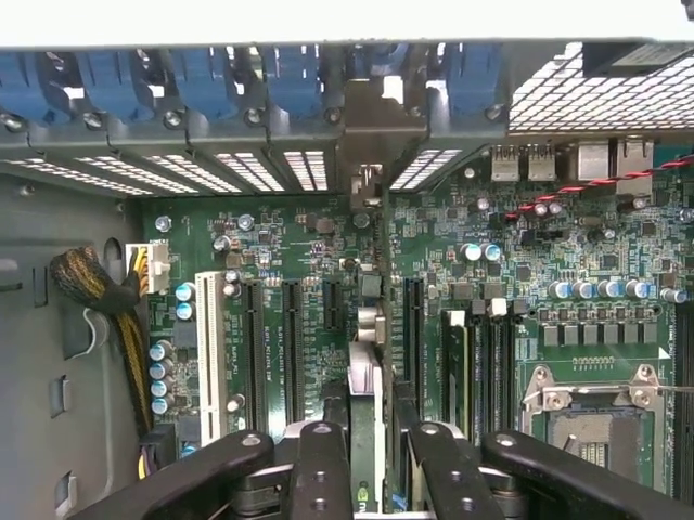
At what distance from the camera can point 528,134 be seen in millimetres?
180

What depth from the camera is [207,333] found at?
207mm

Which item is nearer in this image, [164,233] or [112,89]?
[112,89]

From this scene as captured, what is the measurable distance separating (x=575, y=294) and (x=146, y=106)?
21.0 cm

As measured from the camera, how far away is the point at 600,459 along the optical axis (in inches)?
8.77

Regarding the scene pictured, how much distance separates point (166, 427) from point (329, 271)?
0.11 m

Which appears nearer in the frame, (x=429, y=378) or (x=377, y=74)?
(x=377, y=74)

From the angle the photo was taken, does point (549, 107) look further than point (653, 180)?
No

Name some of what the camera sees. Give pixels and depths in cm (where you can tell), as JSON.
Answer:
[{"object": "gpu", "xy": [367, 358]}, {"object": "motherboard", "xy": [521, 271], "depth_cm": 22.0}, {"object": "blue slot clips", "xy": [195, 80], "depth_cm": 9.4}]

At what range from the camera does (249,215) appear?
21.7 cm

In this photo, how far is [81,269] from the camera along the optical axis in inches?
5.89

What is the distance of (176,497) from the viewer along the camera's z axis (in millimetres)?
78

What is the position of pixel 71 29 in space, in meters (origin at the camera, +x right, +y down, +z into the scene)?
(-0.043, -0.037, 0.066)

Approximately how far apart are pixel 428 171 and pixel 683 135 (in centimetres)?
12.3

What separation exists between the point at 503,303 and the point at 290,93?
14.7cm

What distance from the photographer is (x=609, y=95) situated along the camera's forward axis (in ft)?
0.45

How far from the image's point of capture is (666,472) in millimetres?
225

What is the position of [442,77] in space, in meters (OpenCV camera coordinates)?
(0.024, -0.046, 0.104)
